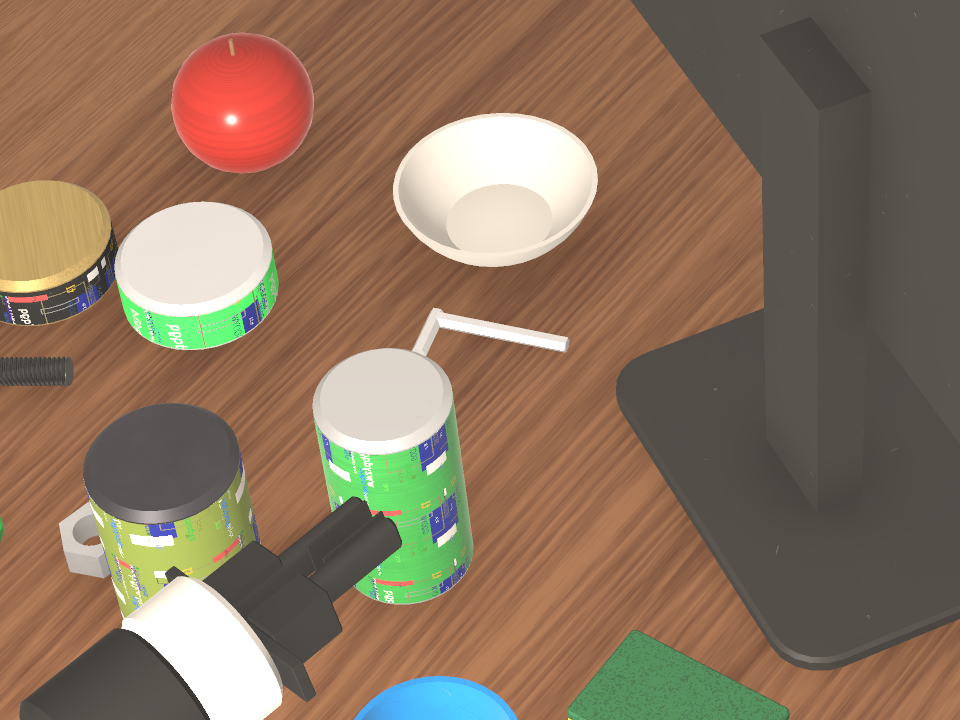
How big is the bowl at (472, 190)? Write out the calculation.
Real size: about 11.0 cm
Edge pixels: (393, 190), (595, 190)
Size in pixels = 595 - 393 = 202 px
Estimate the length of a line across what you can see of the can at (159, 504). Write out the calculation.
Real size: about 7.2 cm
Edge pixels: (96, 523), (246, 480)
Size in pixels = sqrt((246 - 96)^2 + (523 - 480)^2) = 156 px
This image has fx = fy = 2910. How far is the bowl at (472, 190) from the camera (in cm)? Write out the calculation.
Depth = focal length * real size / size in pixels = 2910 * 11.0 / 202 = 158.5 cm
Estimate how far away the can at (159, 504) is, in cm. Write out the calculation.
Depth = focal length * real size / size in pixels = 2910 * 7.2 / 156 = 134.3 cm
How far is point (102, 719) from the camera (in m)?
1.214
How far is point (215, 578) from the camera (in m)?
1.285
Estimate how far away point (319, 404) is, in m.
1.356
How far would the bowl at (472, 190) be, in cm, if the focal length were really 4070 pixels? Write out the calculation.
Depth = focal length * real size / size in pixels = 4070 * 11.0 / 202 = 221.6 cm
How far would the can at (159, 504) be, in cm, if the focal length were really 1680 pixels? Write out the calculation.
Depth = focal length * real size / size in pixels = 1680 * 7.2 / 156 = 77.5 cm
